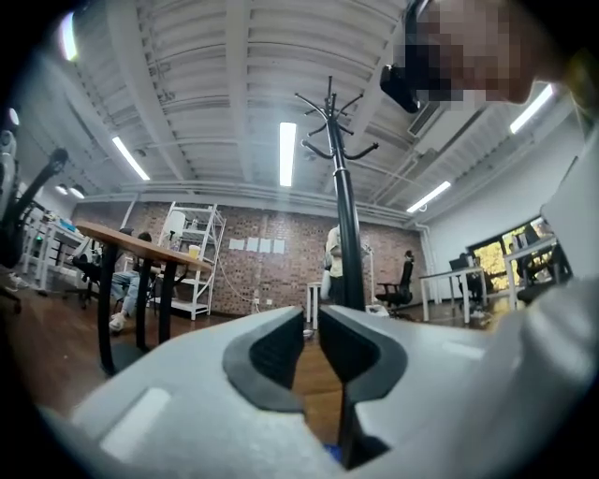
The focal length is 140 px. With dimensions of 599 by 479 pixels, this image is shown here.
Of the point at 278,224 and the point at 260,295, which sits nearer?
the point at 260,295

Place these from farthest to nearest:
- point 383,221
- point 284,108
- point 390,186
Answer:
1. point 383,221
2. point 390,186
3. point 284,108

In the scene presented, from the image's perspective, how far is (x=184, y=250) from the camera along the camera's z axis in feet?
7.448

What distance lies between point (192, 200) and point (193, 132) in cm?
149.4

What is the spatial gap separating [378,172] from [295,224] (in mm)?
1984

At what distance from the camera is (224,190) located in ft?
8.463

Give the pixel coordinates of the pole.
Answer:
[343,235]

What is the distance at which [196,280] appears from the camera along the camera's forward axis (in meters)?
1.699

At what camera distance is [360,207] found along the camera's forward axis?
2962 mm

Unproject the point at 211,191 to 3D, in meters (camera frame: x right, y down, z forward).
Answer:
(-1.920, -0.976, 2.591)

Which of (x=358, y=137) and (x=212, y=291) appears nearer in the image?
(x=358, y=137)

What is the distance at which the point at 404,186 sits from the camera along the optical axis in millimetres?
2359

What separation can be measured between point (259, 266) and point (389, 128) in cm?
311.5

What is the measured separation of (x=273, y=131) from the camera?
6.005ft

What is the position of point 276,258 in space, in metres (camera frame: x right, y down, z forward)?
(-0.492, 0.391, 2.560)

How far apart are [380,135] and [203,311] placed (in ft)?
13.061

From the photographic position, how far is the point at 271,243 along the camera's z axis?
8.681 ft

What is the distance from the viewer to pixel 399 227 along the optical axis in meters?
3.434
